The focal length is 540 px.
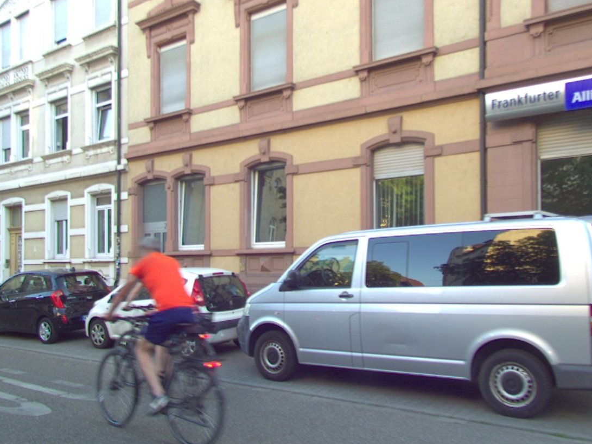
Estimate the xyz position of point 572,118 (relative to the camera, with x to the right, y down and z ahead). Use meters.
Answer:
(4.67, -1.70, 9.58)

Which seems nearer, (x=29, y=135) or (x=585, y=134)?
(x=585, y=134)

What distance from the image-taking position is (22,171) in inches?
764

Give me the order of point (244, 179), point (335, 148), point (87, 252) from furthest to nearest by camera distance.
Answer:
point (87, 252) > point (244, 179) > point (335, 148)

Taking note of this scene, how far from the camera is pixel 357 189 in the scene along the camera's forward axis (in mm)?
11734

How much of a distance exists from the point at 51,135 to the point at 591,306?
59.4ft

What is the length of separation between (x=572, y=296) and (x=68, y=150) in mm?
16511

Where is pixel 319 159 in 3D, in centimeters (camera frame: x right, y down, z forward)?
(52, -136, 1235)

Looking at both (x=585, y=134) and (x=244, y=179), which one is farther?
(x=244, y=179)

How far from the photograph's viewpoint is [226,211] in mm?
13821

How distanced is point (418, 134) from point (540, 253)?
5.95m

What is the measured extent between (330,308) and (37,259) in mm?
15410

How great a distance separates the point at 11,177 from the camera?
19916mm

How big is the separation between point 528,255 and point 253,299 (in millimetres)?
3433

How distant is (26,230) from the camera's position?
19.2m

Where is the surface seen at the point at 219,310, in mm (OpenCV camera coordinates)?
(-628, 696, 4343)

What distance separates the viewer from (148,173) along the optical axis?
1548 centimetres

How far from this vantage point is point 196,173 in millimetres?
14631

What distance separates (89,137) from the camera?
56.9 feet

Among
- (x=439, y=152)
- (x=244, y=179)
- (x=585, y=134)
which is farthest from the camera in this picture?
(x=244, y=179)

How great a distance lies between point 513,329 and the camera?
5354 millimetres

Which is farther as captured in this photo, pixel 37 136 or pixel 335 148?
pixel 37 136

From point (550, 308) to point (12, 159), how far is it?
19.8 m
